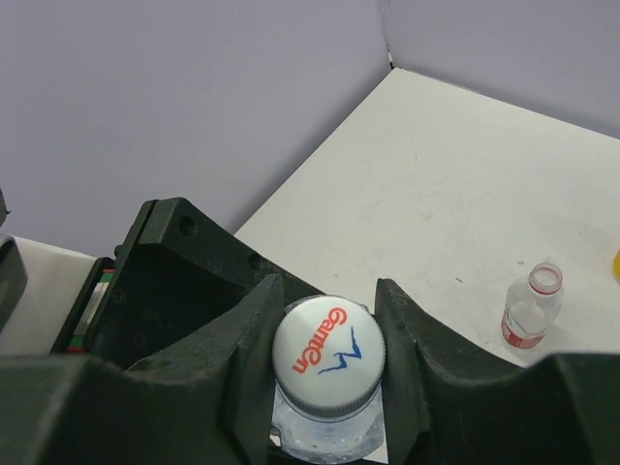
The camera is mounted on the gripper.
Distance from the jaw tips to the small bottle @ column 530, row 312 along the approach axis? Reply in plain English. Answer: The small bottle @ column 530, row 312 lies ahead of the gripper tips, along the gripper axis, by 14.8 cm.
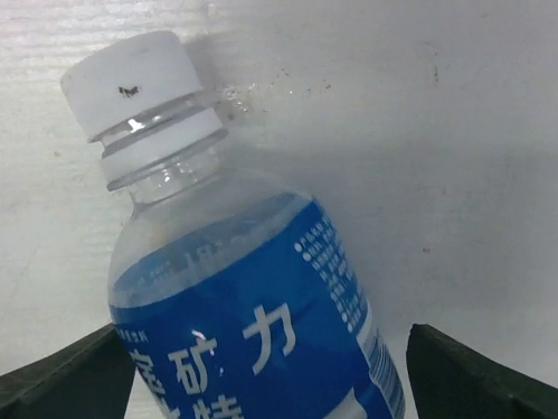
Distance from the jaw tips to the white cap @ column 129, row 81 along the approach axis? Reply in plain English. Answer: The white cap @ column 129, row 81 lies ahead of the gripper tips, along the gripper axis, by 2.6 cm.
